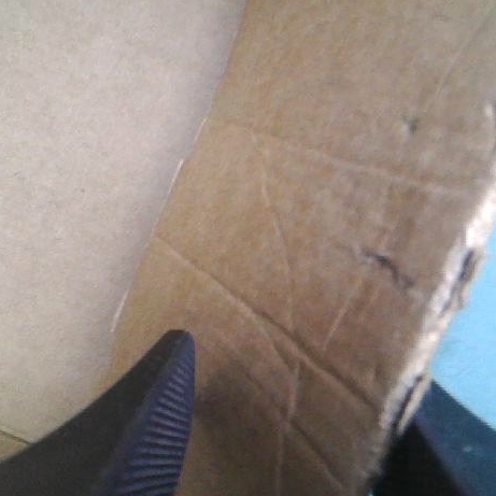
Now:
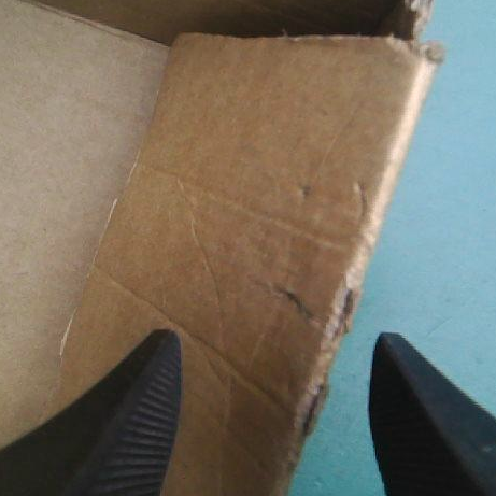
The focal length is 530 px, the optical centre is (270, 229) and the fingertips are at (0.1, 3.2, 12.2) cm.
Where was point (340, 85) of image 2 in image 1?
out of view
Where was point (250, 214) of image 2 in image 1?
[335, 163]
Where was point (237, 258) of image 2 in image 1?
[315, 218]
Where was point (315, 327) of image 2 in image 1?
[415, 299]
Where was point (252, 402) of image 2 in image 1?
[325, 393]
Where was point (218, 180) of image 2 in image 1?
[298, 125]
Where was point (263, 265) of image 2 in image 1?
[348, 224]
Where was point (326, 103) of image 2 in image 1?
[450, 6]
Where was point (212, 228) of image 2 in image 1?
[287, 184]
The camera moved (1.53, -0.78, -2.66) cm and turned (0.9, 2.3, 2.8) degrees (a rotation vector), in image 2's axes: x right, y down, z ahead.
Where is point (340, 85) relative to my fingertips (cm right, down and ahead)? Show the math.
Match in image 1: out of view, so can't triangulate
Estimated depth ≈ 12.4 cm
Right of the camera = (x − centre x) × depth / focal length = (340 − 270) × 12.4 / 530 = 1.6 cm
Down from the camera = (y − centre y) × depth / focal length = (85 − 229) × 12.4 / 530 = -3.4 cm
From the fingertips = (right, down, depth) − fingertips = (1.6, -3.4, 12.4) − (0.1, 3.2, 12.2) = (1.5, -6.6, 0.2) cm
Between the fingers? no
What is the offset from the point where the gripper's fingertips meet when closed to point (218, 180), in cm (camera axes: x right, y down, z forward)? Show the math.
Match in image 1: (298, 125)
Lens distortion: small
With the camera's turn undone = (298, 125) rotated by (-0.9, -2.3, -2.8) degrees = (272, 133)
Shift in x = 272 − 218 = 54 px
Pixels from centre = 272 − 270 = 2 px
Depth = (focal length × move right − pixels from centre × move ahead) / shift = (530 × 1.53 − 2 × (-2.66)) / 54 = (810.9 − (-5.32)) / 54 = 816.22 / 54 = 15.1 cm
Right of the camera = (x − centre x) × depth / focal length = (218 − 270) × 15.1 / 530 = -1.5 cm
Down from the camera = (y − centre y) × depth / focal length = (180 − 229) × 15.1 / 530 = -1.4 cm
From the fingertips = (right, down, depth) − fingertips = (-1.5, -1.4, 15.1) − (0.1, 3.2, 12.2) = (-1.6, -4.6, 2.9) cm
Between the fingers? no
